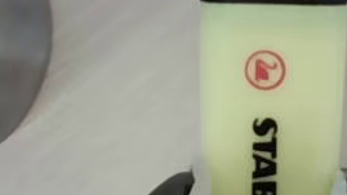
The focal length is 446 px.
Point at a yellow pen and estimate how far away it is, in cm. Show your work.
Pixel: (272, 70)
Opposite edges: (203, 102), (342, 102)
Apparent span = 342 − 203 = 139 px
Physical span ≈ 3.6 cm
Depth = focal length × physical span ÷ apparent span = 446 × 3.6 ÷ 139 = 11.6 cm
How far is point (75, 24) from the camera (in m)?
0.15
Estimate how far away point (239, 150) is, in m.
0.12
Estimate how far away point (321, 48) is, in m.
0.11
